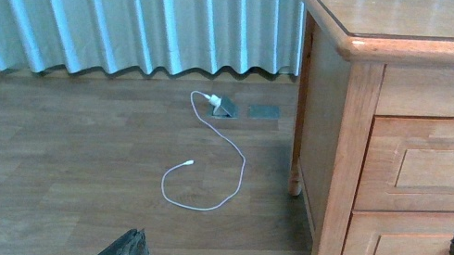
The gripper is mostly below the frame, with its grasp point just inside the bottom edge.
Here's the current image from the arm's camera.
[request] Do I correct left or right to get aligned with the drawer at (x=425, y=164)? Reply in plain English.
[reply] I'd say right.
[request] Would moving the gripper 0.14 metres in its pointing direction leave it still before the drawer at (x=425, y=164)? True or false?
[reply] True.
